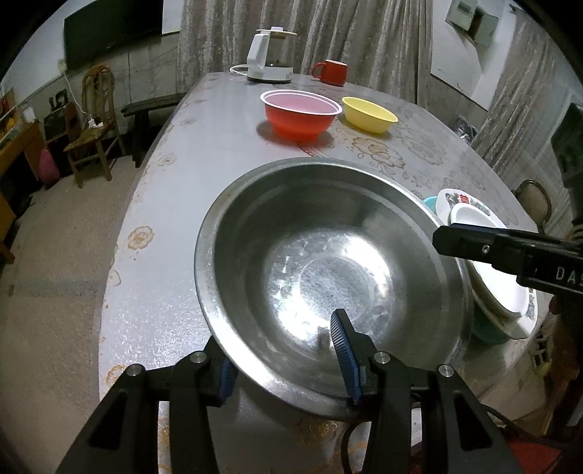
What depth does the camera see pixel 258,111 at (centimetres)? 34.2 cm.
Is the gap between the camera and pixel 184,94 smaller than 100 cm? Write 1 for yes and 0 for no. 0
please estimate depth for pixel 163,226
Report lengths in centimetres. 17.4 cm.
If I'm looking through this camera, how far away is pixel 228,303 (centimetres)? 10.6 cm.
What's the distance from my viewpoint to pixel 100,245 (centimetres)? 99.6 cm.
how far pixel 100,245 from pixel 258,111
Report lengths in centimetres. 128.8 cm.
